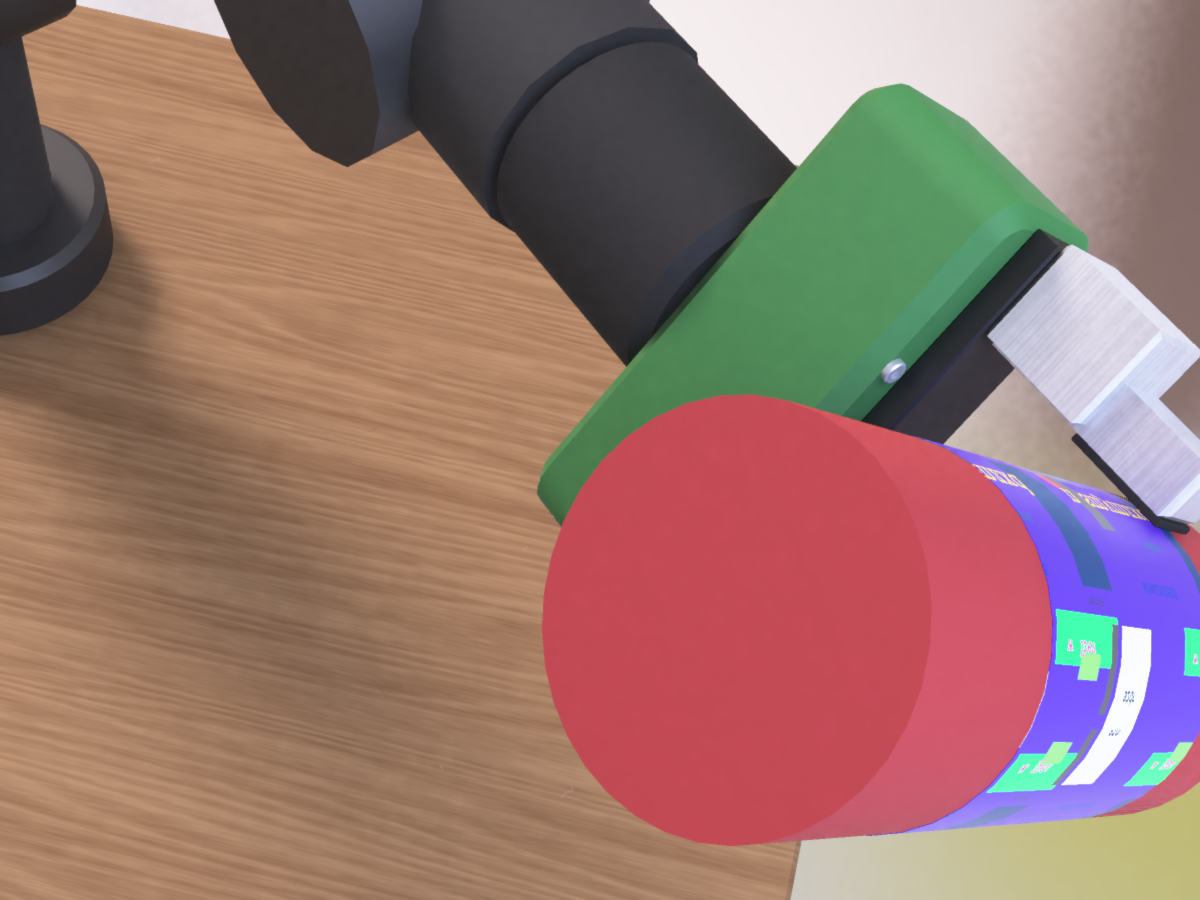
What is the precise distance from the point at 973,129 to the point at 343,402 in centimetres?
46.7

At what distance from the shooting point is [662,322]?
1.311ft

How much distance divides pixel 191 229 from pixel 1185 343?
1.930 feet

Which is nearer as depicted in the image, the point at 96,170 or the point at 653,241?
the point at 653,241

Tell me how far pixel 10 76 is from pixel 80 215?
0.083m

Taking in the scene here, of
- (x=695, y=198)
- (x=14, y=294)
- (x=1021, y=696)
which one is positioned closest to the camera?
(x=1021, y=696)

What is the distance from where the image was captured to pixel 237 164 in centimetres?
89.9

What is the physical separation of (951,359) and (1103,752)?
0.085 m

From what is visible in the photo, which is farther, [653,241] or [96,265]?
[96,265]

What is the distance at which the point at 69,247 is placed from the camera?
0.821 m

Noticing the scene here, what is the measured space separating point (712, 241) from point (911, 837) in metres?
1.247

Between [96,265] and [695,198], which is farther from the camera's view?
[96,265]

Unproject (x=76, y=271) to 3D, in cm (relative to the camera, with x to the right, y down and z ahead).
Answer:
(-21.2, -7.2, 82.9)

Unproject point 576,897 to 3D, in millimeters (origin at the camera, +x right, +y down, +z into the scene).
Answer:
(-8, 156, 715)

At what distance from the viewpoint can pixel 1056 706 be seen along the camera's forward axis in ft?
0.964

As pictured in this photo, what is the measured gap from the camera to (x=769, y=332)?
38.2 centimetres

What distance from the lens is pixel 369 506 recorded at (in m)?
0.801

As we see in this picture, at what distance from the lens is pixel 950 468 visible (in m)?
0.287

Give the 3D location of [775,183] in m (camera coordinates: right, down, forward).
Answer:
(0.034, -0.052, 0.398)

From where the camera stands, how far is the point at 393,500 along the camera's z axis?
0.804 meters

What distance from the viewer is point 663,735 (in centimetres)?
27.6

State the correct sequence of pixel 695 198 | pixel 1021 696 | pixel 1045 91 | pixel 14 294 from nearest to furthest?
pixel 1021 696 < pixel 695 198 < pixel 14 294 < pixel 1045 91

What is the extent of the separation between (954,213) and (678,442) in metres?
0.107
